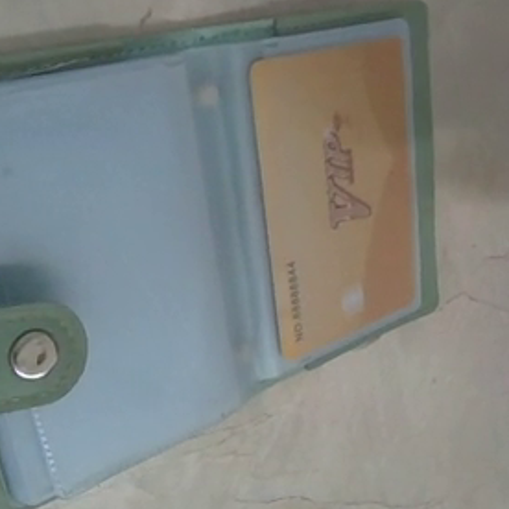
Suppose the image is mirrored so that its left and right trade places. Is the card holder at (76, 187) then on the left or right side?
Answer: right
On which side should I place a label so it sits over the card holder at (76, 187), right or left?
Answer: left
